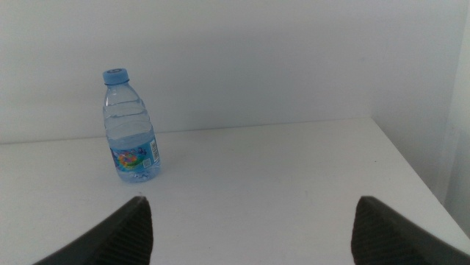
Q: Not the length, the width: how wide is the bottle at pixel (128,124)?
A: 0.06 m
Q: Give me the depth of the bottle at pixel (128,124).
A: 0.47 m
